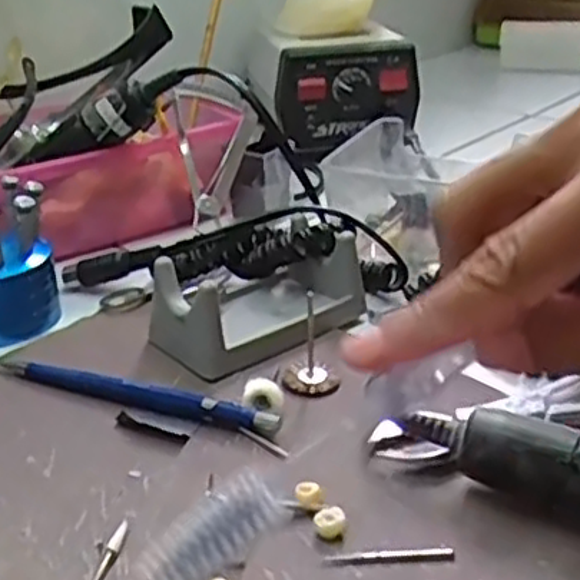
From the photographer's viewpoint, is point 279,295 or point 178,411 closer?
point 178,411

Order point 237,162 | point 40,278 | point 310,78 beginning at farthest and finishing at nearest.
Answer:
point 310,78
point 237,162
point 40,278

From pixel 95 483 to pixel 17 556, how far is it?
0.041 meters

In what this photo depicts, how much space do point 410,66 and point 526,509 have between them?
39.7cm

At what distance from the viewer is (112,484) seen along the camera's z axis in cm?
31.8

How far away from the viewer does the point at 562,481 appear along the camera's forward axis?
288 mm

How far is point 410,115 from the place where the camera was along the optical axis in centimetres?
64.0

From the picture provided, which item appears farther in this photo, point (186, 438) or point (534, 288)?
point (186, 438)

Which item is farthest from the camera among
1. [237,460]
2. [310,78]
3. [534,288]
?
[310,78]

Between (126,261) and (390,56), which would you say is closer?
(126,261)

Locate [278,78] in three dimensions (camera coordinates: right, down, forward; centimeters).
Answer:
(-0.8, -15.2, 62.6)

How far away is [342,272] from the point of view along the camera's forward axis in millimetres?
429

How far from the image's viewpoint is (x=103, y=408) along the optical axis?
0.363 metres

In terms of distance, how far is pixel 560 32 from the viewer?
87.7 cm

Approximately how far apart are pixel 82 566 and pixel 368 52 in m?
0.446

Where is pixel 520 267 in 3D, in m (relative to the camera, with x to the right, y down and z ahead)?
(0.055, -0.005, 0.210)

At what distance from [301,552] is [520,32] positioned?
731 millimetres

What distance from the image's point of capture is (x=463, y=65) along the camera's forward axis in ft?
2.919

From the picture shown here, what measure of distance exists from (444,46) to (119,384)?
2.520ft

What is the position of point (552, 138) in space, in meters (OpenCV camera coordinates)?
(0.067, -0.039, 0.227)

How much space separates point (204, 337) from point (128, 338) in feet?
0.189

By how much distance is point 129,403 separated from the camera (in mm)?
365

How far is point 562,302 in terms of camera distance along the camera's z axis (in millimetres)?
216
